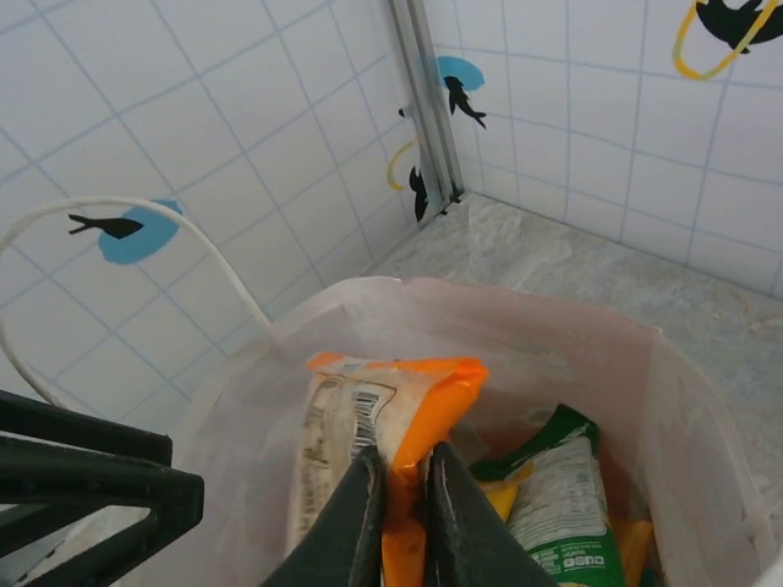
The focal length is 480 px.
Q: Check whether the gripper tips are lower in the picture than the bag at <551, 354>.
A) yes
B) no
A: A) yes
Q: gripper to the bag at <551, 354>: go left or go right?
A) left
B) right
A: B) right
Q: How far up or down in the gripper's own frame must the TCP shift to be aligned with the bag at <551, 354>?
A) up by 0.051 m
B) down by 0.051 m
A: B) down by 0.051 m
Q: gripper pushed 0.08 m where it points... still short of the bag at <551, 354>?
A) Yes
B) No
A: A) Yes
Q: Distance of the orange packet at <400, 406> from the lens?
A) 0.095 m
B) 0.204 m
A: A) 0.095 m
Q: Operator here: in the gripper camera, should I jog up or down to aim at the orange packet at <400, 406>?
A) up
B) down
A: A) up
